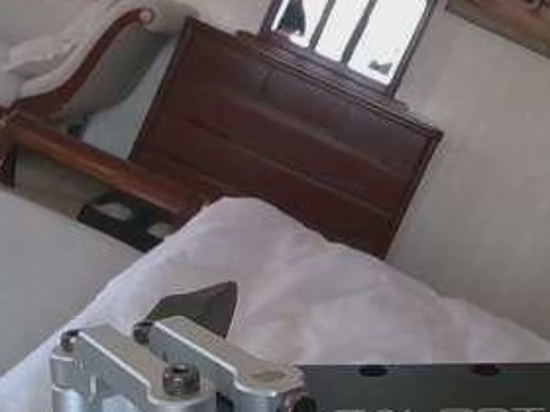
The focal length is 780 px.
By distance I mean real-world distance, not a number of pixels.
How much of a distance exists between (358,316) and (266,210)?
0.426 meters

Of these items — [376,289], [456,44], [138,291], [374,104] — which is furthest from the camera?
[456,44]

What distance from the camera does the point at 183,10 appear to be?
3.157 metres

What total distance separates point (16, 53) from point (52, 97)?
29.5 cm

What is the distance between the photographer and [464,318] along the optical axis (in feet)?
5.312

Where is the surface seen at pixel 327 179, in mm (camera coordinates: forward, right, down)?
(3244, 223, -115)

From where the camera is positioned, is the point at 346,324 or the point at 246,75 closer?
the point at 346,324

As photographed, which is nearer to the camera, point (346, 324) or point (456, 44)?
point (346, 324)

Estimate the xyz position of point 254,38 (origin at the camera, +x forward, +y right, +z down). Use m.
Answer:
(3.371, -0.086, -0.737)

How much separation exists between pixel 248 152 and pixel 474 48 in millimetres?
1187

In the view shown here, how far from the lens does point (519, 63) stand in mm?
3503

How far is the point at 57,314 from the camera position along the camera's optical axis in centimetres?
131.0

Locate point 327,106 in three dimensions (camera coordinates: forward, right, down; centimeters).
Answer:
(318.8, 22.0, -41.3)

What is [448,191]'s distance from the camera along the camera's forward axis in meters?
3.653

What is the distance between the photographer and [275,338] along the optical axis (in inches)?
44.31

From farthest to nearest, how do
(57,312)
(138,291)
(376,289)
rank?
(376,289), (57,312), (138,291)

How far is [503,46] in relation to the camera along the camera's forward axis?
3495mm

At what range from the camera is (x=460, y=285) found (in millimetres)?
3727

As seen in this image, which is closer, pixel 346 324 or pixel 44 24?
pixel 346 324

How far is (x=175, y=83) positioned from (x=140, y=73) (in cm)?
25.6

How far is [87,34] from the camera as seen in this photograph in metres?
3.009

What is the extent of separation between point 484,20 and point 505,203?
87.8cm

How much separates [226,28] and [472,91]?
3.913ft
